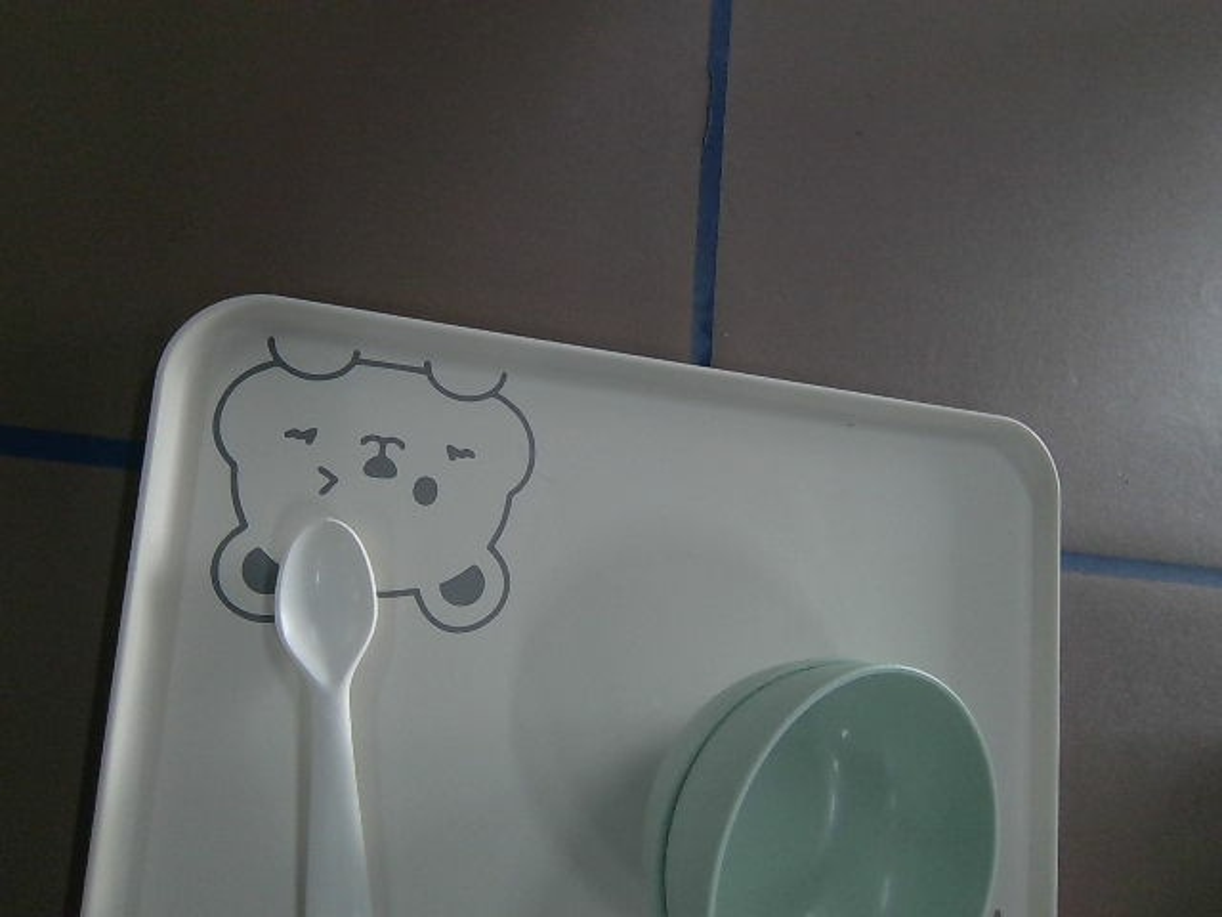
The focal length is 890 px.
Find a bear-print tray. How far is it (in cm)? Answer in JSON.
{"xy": [766, 495], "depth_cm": 37.2}
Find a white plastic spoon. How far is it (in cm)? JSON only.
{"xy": [327, 688], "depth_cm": 29.8}
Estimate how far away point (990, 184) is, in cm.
43.4
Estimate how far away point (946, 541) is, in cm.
40.0
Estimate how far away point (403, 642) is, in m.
0.316
